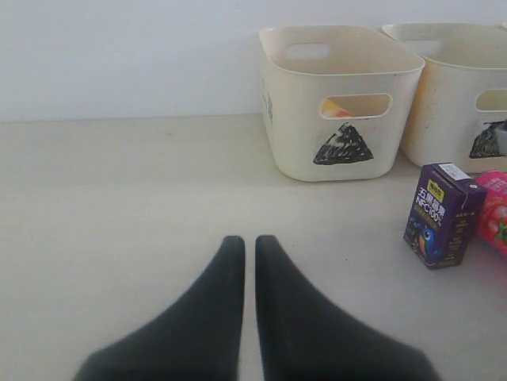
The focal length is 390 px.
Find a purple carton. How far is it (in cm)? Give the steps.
Pixel: (442, 215)
Edge pixels: (430, 268), (458, 167)
Size in pixels = sqrt((458 - 430)^2 + (268 - 167)^2) = 105 px
Real size ≈ 9.8 cm
Depth = focal length * real size / size in pixels = 390 * 9.8 / 105 = 36.4 cm
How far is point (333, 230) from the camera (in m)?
0.423
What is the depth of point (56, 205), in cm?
46.6
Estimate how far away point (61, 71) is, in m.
0.632
